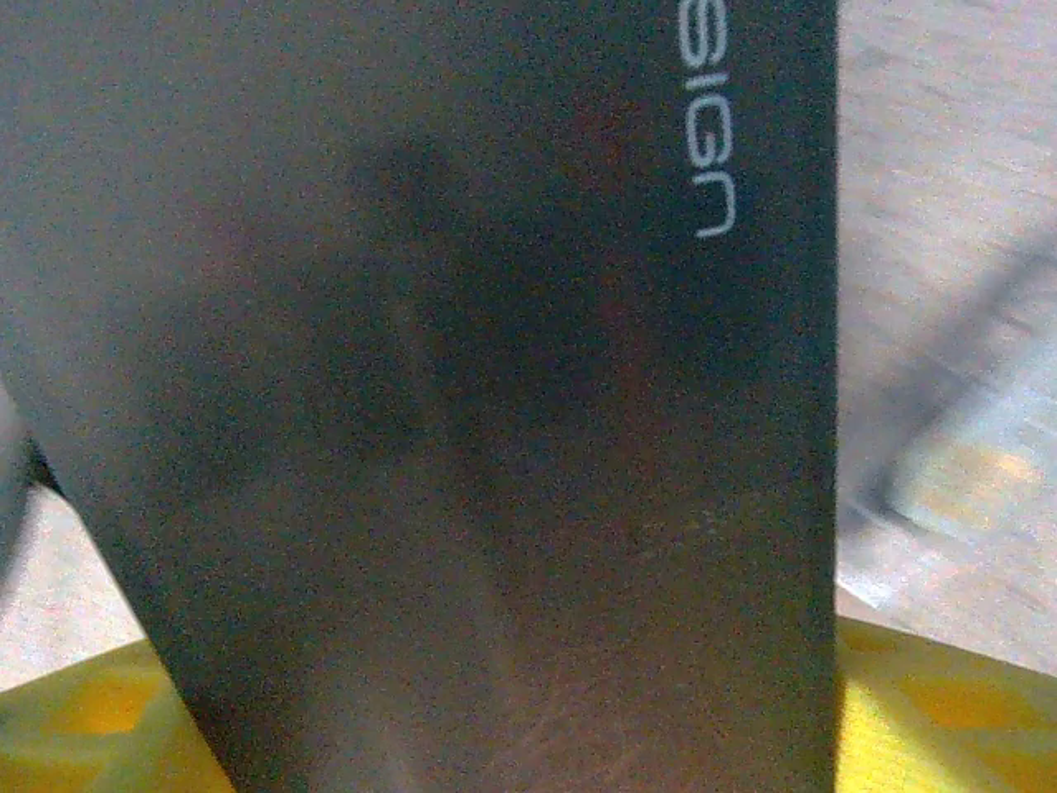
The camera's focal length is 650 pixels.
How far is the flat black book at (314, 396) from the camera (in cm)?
5.4
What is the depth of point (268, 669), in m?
0.061
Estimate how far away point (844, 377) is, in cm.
19.7
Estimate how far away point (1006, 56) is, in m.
0.170
